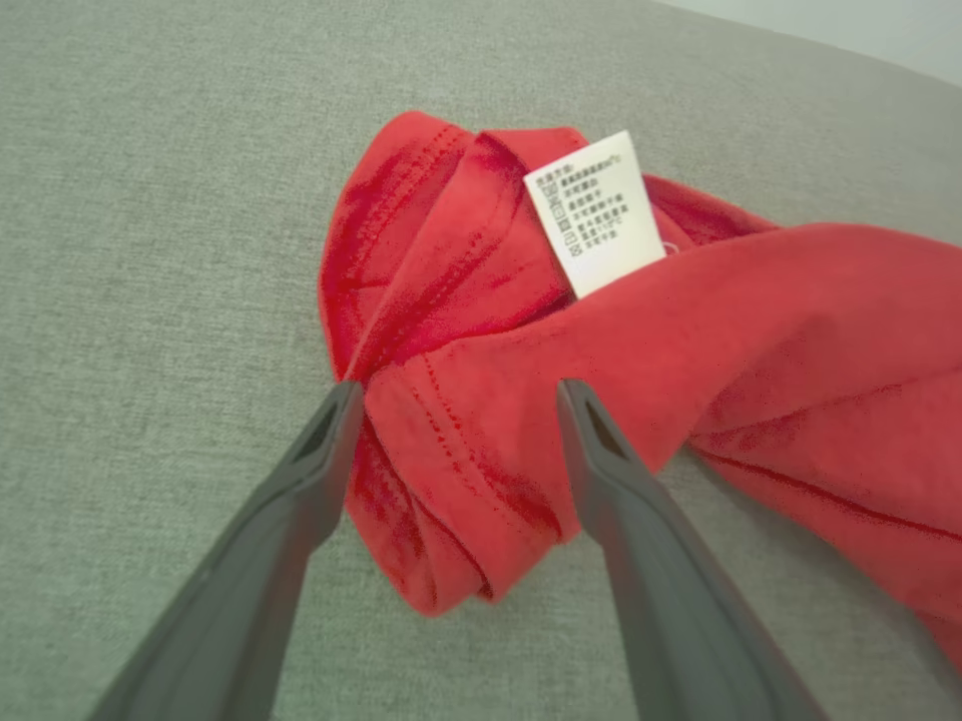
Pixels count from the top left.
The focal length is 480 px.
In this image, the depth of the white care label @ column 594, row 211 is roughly 11.8 cm.
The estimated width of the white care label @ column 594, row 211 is 2.6 cm.
